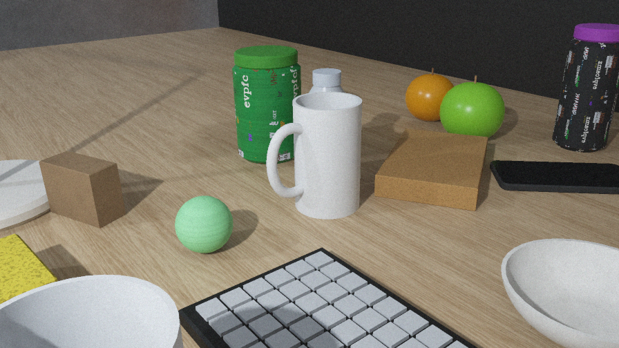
* **depth order the mug at <322, 155> vs the jar at <588, 88> - farther:** The jar
* **which nearer pixel <4, 146> vs the box at <83, 188>:** The box at <83, 188>
* **the ball at <204, 224> depth from viewpoint:** 42.1 cm
* **farther from lens, pixel <12, 206> or pixel <214, 86>:** Pixel <214, 86>
* **the jar at <588, 88> ↔ the ball at <204, 224> distance:** 48.3 cm
